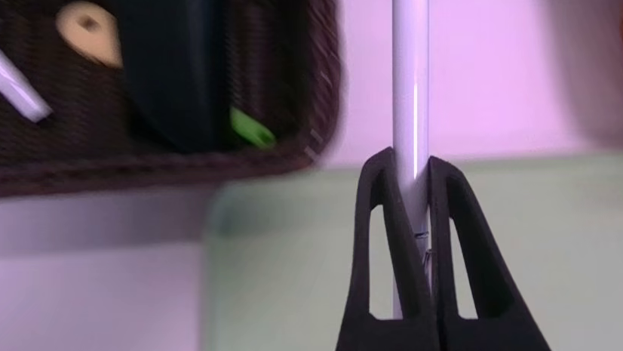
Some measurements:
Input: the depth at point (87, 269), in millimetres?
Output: 345 millimetres
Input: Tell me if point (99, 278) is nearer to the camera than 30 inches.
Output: Yes
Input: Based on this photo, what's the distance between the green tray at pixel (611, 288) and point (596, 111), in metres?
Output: 0.139 metres
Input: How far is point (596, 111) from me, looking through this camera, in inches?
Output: 14.2 inches
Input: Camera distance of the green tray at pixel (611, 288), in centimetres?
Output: 31.3 centimetres
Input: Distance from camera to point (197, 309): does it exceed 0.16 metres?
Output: Yes
